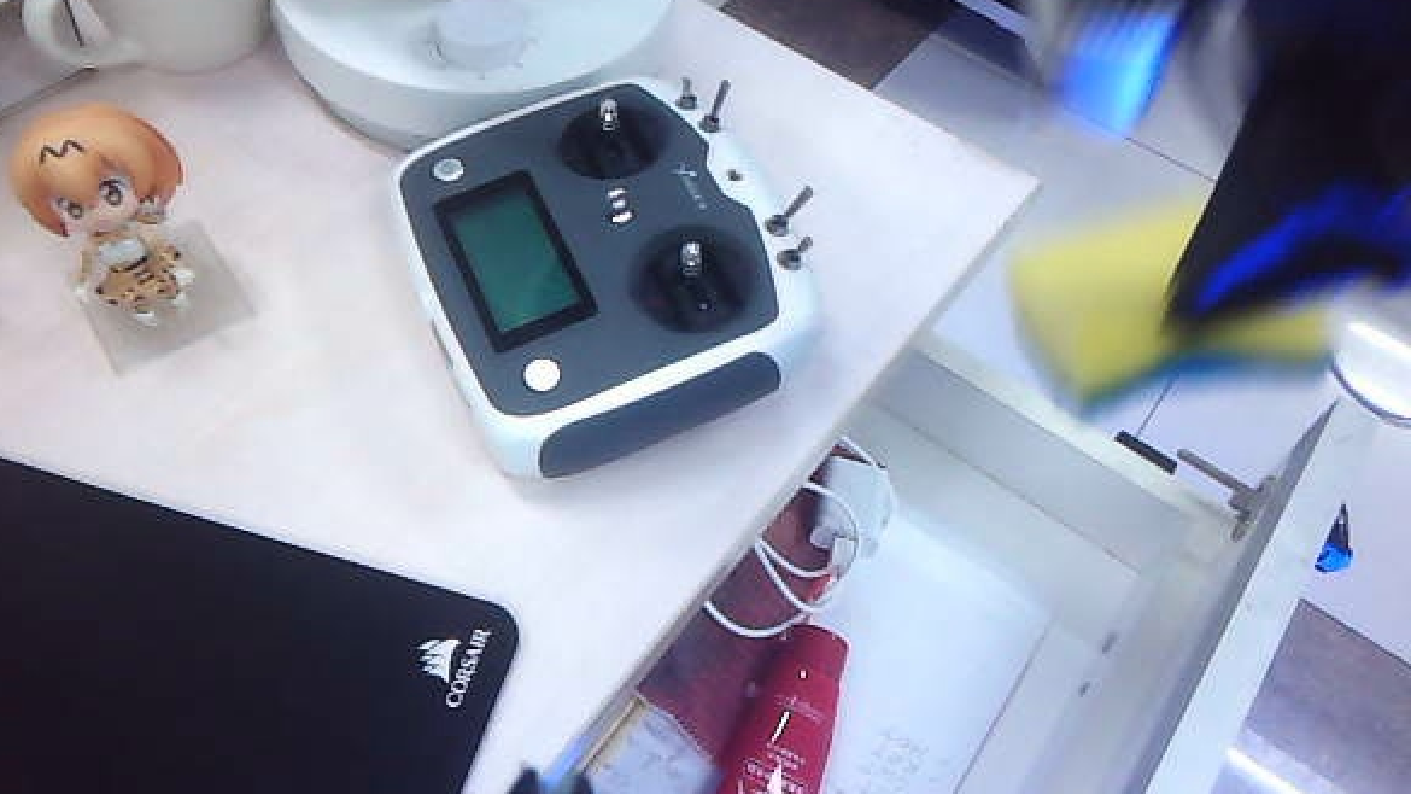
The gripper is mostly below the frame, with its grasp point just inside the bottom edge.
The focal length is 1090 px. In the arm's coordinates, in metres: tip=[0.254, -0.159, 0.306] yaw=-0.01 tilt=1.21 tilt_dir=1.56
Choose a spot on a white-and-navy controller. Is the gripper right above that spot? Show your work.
White-and-navy controller: pixel (604, 266)
Going straight down, the gripper lands: below the image
Offset right in the image ≈ -0.014 m
Offset up in the image ≈ 0.280 m
Image right, in the arm's axes = (cos(yaw), sin(yaw)) = (cos(-0.01), sin(-0.01)) = (1.000, -0.010)
Image up, in the arm's axes = (-sin(yaw), cos(yaw)) = (0.010, 1.000)
Move = offset right × image right + offset up × image up = -0.014 × (1.000, -0.010) + 0.280 × (0.010, 1.000) = (-0.011, 0.280) m
Target = tip + move = (0.254, -0.159) + (-0.011, 0.280) = (0.243, 0.121) m
Length of the move = √((-0.011)² + 0.280²) = 0.280 m
Lined up (within 0.02 m)? 0.280 ≥ 0.02, so no
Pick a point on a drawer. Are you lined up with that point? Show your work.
Drawer: pixel (1219, 664)
Going straight down, the gripper lands: below the image
Offset right in the image ≈ 0.234 m
Offset up in the image ≈ 0.158 m
Image right, in the arm's axes = (cos(yaw), sin(yaw)) = (cos(-0.01), sin(-0.01)) = (1.000, -0.010)
Image up, in the arm's axes = (-sin(yaw), cos(yaw)) = (0.010, 1.000)
Move = offset right × image right + offset up × image up = 0.234 × (1.000, -0.010) + 0.158 × (0.010, 1.000) = (0.236, 0.156) m
Target = tip + move = (0.254, -0.159) + (0.236, 0.156) = (0.490, -0.003) m
Length of the move = √(0.236² + 0.156²) = 0.283 m
Lined up (within 0.02 m)? 0.283 ≥ 0.02, so no
